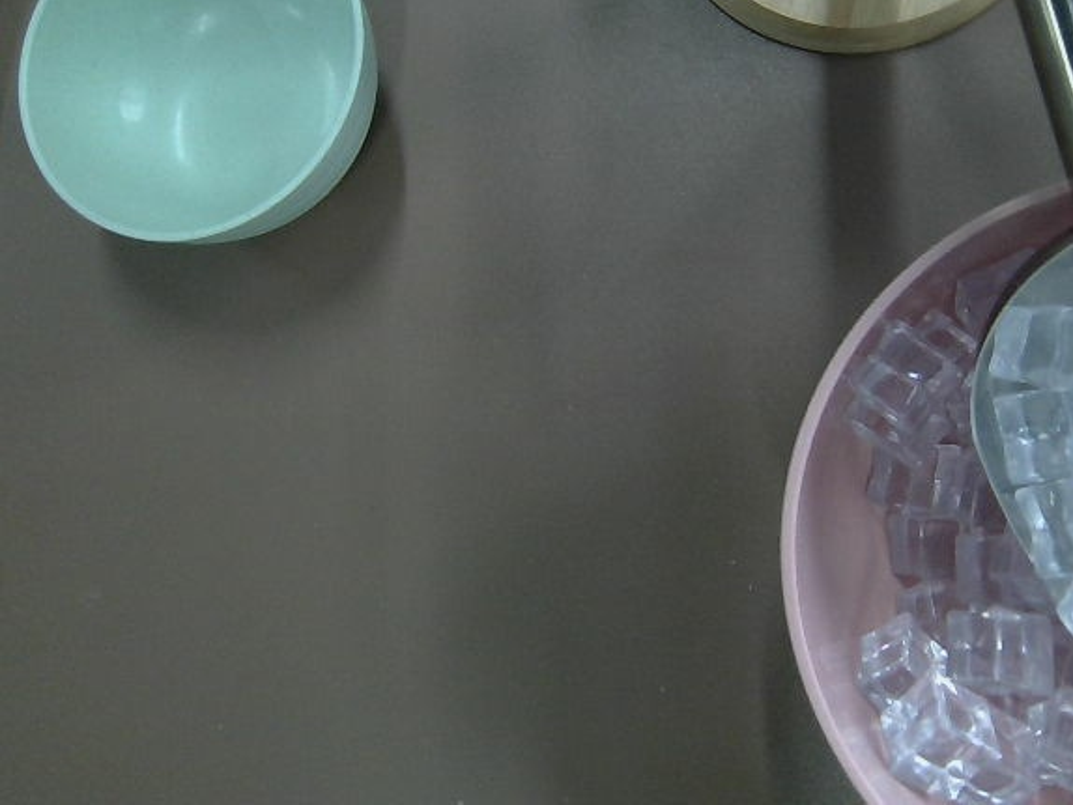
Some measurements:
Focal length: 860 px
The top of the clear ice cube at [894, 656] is 6.0 cm above the table.
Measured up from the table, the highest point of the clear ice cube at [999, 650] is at 5.9 cm.
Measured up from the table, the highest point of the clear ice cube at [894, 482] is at 3.7 cm.
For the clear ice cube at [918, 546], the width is 2.2 cm.
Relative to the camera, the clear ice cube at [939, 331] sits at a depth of 25.2 cm.
